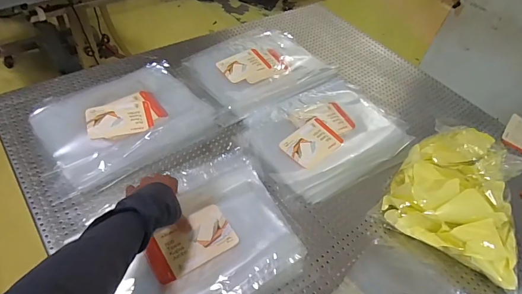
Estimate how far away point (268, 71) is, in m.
0.879
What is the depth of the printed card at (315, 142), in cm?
72.1
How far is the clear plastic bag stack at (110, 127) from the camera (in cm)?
73.1
